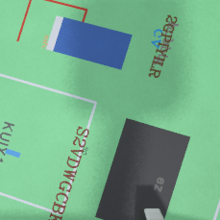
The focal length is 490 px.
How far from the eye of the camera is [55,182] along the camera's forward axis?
18.7cm

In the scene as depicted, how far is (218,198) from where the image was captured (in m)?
0.182

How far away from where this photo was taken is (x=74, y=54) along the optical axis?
193 mm

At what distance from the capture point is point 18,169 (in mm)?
189

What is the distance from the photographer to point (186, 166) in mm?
184

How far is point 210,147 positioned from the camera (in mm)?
185

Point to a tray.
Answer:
[74, 131]

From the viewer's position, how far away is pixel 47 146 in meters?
0.189
